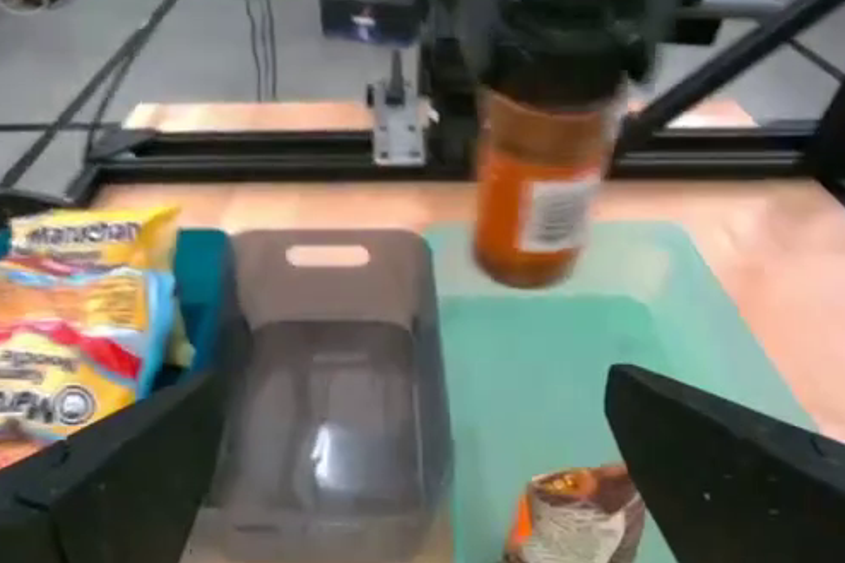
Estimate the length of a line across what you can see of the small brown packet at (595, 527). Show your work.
Real size ≈ 5.1 cm
Endpoints: (514, 527), (644, 527)
Apparent size = 644 - 514 = 130 px
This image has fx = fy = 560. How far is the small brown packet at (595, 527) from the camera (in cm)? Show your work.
Depth = focal length · real size / apparent size = 560 · 5.1 / 130 = 22.0 cm
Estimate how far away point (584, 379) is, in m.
0.377
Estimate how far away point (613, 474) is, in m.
0.218
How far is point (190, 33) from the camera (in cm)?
323.9
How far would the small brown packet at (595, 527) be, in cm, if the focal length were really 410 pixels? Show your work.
Depth = focal length · real size / apparent size = 410 · 5.1 / 130 = 16.1 cm
